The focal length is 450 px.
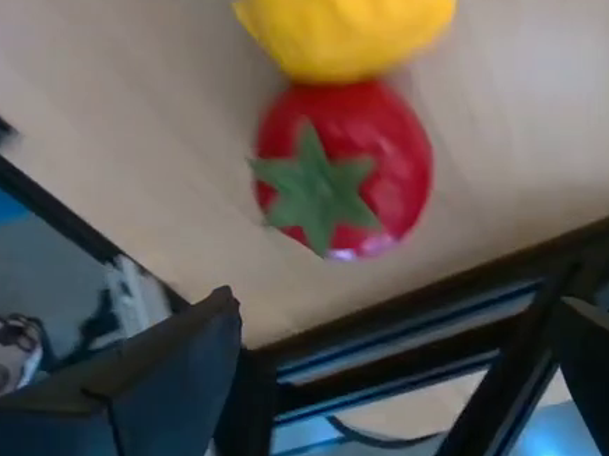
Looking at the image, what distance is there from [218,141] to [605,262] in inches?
7.71

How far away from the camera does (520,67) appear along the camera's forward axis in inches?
6.77

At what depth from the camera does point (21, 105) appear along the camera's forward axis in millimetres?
213

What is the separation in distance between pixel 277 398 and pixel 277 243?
122mm

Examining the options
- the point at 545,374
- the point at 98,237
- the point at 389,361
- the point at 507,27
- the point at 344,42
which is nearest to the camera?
the point at 344,42

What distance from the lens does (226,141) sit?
0.698 ft

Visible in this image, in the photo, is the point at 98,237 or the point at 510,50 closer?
the point at 510,50

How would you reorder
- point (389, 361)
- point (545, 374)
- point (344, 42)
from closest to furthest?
point (344, 42), point (545, 374), point (389, 361)

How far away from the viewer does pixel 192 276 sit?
27.7 centimetres

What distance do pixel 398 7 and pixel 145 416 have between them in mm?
120

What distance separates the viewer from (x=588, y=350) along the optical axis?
8.6 cm

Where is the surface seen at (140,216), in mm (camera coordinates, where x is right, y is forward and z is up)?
(-85, 250, 6)

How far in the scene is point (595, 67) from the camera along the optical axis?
167mm

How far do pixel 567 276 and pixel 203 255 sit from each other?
19.6 cm

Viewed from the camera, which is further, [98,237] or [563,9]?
[98,237]

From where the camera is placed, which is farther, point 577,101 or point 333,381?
point 333,381

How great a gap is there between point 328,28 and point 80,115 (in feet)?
0.43

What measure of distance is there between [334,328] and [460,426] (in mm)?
102

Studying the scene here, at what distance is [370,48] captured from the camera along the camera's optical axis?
13.7cm

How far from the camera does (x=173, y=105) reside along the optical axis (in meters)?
0.20

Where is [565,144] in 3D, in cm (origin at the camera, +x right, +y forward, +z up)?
(11.7, 19.0, 3.8)

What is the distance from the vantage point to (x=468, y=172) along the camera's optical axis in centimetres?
20.7

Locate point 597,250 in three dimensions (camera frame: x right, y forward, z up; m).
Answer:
(0.147, 0.210, -0.011)
